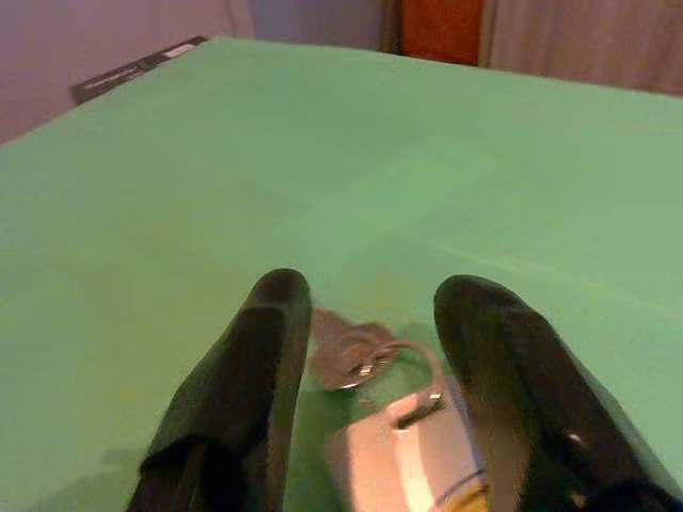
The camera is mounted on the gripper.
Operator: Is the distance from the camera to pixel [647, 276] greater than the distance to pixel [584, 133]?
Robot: No
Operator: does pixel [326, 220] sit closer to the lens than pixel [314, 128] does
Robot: Yes
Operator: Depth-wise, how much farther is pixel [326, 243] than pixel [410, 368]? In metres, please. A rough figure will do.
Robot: 0.05m
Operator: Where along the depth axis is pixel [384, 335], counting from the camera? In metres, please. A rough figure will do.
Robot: 0.15m
